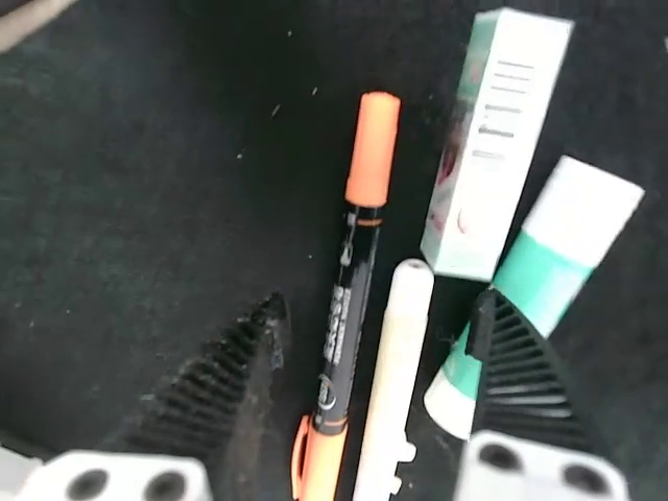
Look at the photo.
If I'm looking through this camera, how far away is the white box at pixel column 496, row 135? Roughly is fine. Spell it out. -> Ten centimetres
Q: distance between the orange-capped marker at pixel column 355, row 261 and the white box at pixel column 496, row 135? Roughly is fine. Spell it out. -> Five centimetres
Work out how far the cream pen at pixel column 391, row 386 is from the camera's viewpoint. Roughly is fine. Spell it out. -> Fourteen centimetres
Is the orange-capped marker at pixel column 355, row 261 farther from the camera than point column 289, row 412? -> No
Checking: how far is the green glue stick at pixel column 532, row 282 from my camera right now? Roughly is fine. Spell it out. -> Twelve centimetres
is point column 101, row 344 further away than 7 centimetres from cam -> Yes
